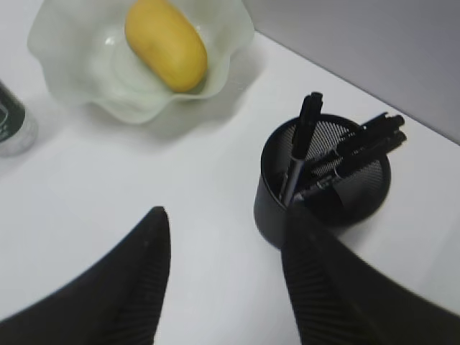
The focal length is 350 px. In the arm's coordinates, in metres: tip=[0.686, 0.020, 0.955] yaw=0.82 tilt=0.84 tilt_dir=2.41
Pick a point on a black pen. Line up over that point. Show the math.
Black pen: at (310, 113)
Going straight down, the gripper lands at: (229, 279)
Gap right in the picture ≈ 0.047 m
Gap up in the picture ≈ 0.077 m
Picture right, in the arm's axes = (cos(yaw), sin(yaw)) = (cos(0.82), sin(0.82)) = (0.682, 0.731)
Picture up, in the arm's axes = (-sin(yaw), cos(yaw)) = (-0.731, 0.682)
Move = gap right · picture right + gap up · picture up = 0.047 · (0.682, 0.731) + 0.077 · (-0.731, 0.682) = (-0.024, 0.087) m
Target = tip + move = (0.686, 0.020) + (-0.024, 0.087) = (0.662, 0.107) m
Length of the move = √((-0.024)² + 0.087²) = 0.090 m
Lined up before the move (within 0.02 m)? 0.090 ≥ 0.02, so no
